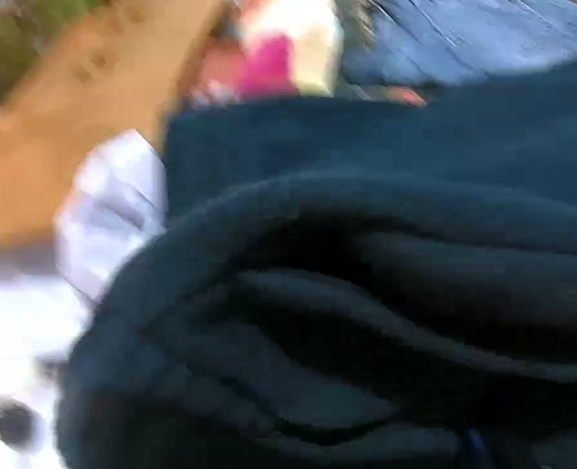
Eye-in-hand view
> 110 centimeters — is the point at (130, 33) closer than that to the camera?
Yes
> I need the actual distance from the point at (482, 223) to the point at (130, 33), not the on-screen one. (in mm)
571 millimeters
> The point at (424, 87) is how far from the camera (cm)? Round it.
25 centimeters
